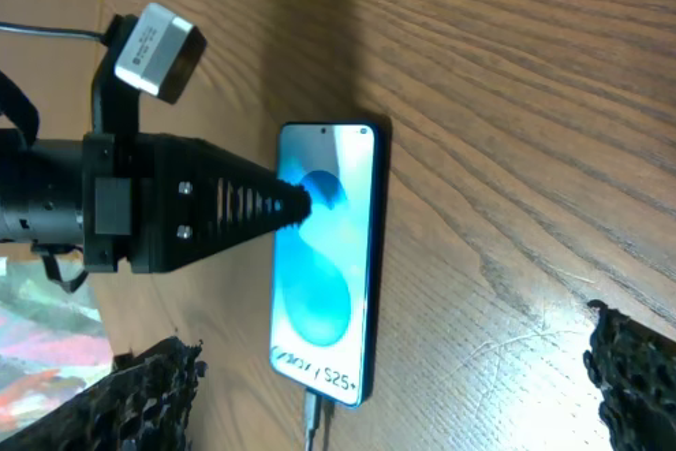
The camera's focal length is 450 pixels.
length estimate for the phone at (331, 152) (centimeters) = 15.8
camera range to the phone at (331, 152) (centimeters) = 25.0
